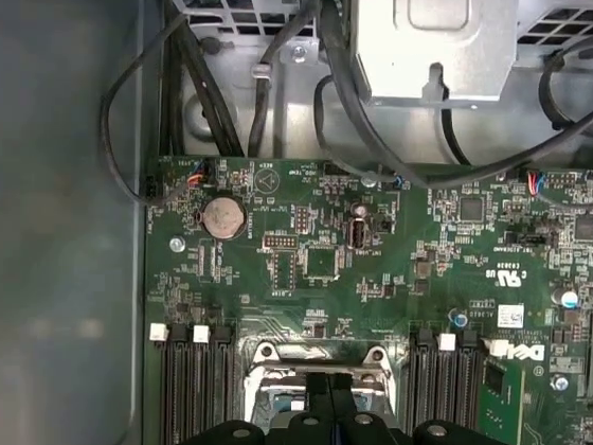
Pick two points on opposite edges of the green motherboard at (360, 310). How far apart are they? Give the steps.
Real size ≈ 22.5 cm
Edges: (145, 305), (592, 316)
Size in pixels = √((592 − 145)² + (316 − 305)²) = 447 px
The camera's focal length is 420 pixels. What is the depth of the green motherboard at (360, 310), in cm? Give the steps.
Depth = focal length × real size ÷ size in pixels = 420 × 22.5 ÷ 447 = 21.1 cm
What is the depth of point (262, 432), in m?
0.11
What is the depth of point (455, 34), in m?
0.12
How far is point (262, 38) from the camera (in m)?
0.21
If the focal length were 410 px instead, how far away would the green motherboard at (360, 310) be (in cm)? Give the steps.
Depth = focal length × real size ÷ size in pixels = 410 × 22.5 ÷ 447 = 20.6 cm
